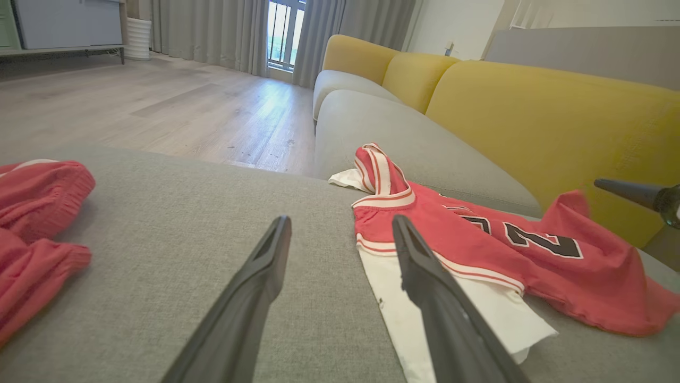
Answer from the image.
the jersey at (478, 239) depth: 258 mm.
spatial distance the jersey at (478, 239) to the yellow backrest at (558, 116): 716 mm.
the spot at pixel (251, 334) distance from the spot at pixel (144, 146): 1301 mm.
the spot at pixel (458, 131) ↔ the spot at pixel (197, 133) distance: 1270 mm.
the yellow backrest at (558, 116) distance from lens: 712 mm.
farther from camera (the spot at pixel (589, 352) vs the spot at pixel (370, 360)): The spot at pixel (589, 352).
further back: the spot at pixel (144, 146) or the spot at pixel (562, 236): The spot at pixel (144, 146).
